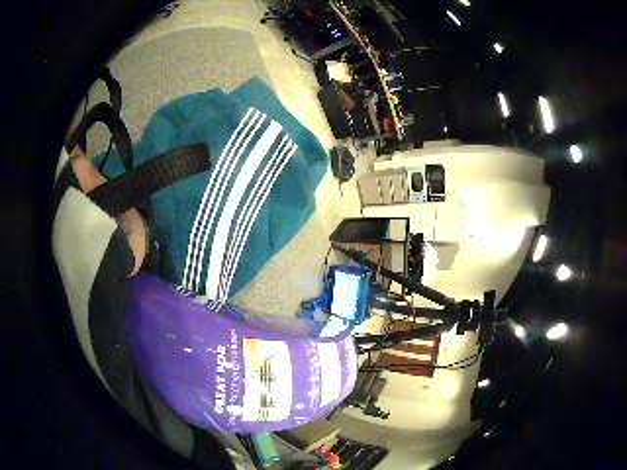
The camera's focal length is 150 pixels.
Q: How far does the camera sit from the spot at [345, 179]?
A: Approximately 61.7 in
Q: I want to know how far the spot at [265, 212] is from the camera.
A: Approximately 6.9 in
Q: For the log: distance between the spot at [281, 271] and the spot at [345, 179]?
A: Approximately 58.7 in
